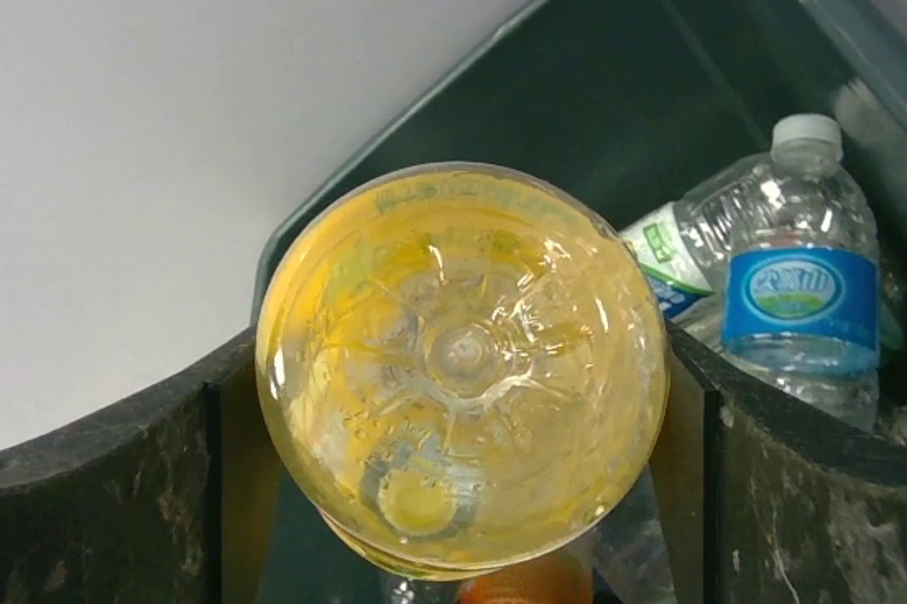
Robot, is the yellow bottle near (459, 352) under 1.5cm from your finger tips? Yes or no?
no
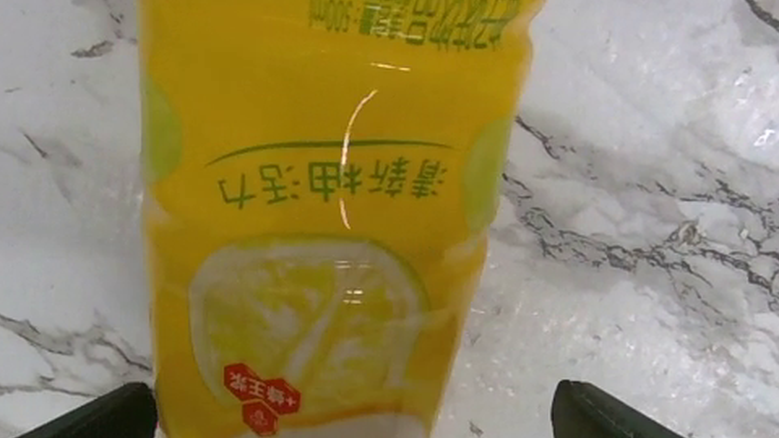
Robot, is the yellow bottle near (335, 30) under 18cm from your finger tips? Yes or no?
yes
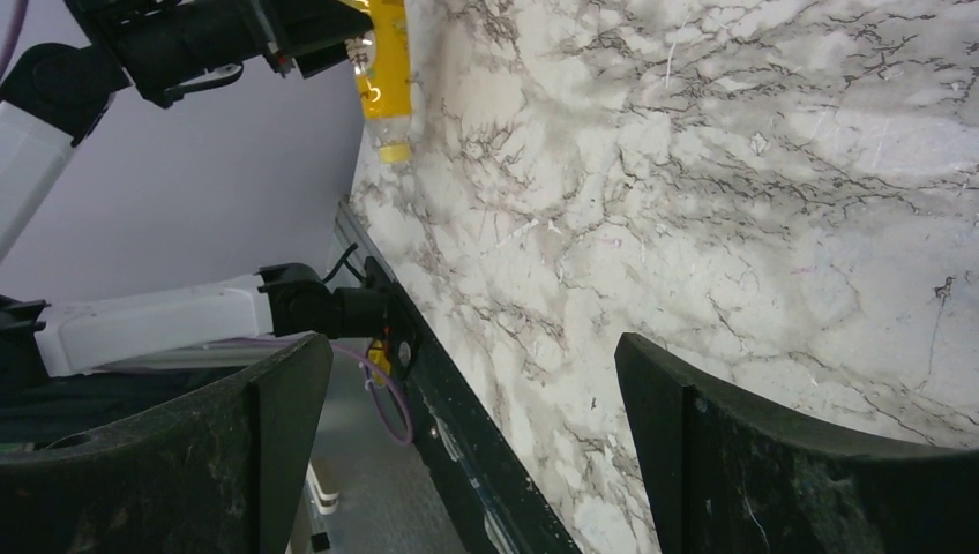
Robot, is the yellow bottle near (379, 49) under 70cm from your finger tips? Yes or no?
yes
